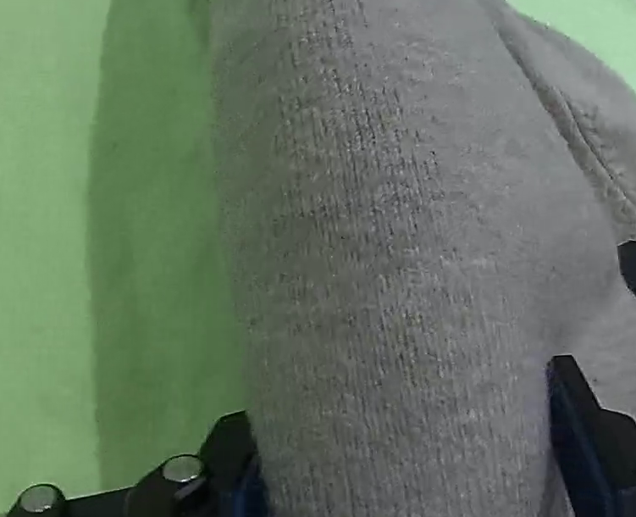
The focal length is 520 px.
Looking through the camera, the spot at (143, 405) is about 5 in away.
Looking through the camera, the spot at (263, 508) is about 3 in away.
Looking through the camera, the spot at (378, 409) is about 3 in away.
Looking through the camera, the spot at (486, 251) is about 4 in away.
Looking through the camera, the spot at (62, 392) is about 4 in away.
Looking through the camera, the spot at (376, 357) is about 3 in away.
